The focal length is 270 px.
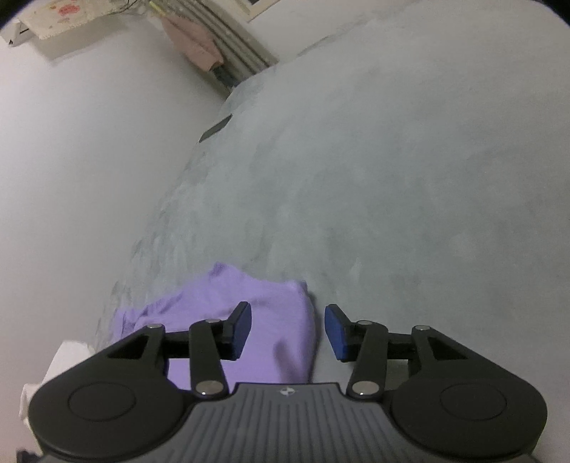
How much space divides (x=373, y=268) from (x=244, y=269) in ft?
0.484

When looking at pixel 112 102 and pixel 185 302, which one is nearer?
pixel 185 302

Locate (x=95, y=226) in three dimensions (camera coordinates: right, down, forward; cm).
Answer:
(-102.0, -11.5, 114.5)

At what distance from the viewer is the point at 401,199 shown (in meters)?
0.200

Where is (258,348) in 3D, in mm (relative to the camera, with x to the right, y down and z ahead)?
(-18, 67, 167)

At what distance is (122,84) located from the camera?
137.6 cm

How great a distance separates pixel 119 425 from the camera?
0.039 metres

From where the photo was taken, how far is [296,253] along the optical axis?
0.245 m

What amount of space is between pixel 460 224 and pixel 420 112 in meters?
0.168

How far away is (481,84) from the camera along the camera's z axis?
200 mm

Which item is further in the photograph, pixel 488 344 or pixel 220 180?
pixel 220 180

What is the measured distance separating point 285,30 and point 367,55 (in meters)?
1.958

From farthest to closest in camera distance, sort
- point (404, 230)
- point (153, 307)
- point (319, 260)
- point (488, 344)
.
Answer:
point (153, 307) > point (319, 260) > point (404, 230) > point (488, 344)

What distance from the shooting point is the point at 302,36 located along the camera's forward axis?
5.801 ft

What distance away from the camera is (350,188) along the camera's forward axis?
248 mm

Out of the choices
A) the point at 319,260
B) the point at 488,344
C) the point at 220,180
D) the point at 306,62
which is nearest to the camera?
the point at 488,344

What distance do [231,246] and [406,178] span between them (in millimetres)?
221

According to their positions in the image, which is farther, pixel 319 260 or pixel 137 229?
pixel 137 229

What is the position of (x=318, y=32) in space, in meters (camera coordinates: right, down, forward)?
(0.284, -1.864, 1.711)

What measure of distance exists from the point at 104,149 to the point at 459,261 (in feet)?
5.735

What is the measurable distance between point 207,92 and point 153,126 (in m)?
0.819

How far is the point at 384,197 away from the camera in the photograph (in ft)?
0.701

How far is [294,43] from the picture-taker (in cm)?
183.6
